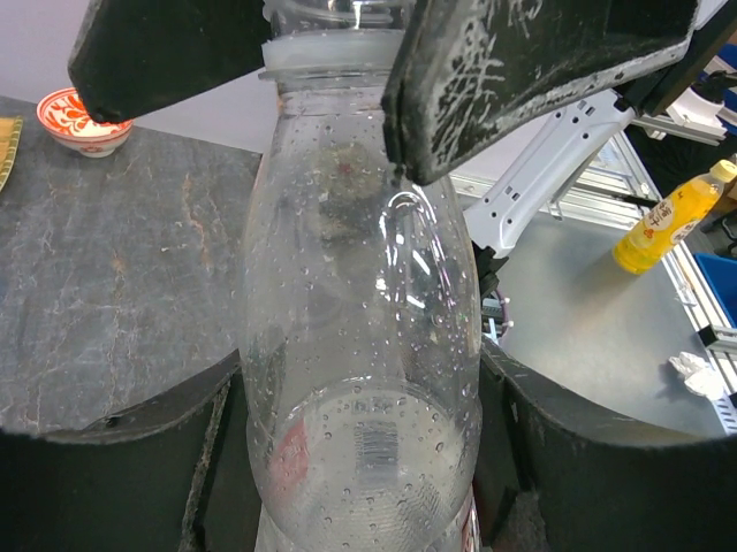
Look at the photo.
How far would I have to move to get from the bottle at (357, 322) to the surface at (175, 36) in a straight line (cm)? 8.1 cm.
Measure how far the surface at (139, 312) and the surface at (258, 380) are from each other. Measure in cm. 49.2 cm.
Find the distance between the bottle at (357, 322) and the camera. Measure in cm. 8.2 cm.
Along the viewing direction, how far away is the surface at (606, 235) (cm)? 84.2 cm.
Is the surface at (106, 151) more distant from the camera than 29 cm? Yes.
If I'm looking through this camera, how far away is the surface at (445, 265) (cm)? 8.7 cm.
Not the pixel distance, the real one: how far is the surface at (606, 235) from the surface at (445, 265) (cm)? 86.7 cm.
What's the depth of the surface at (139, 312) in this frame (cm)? 51.5 cm.
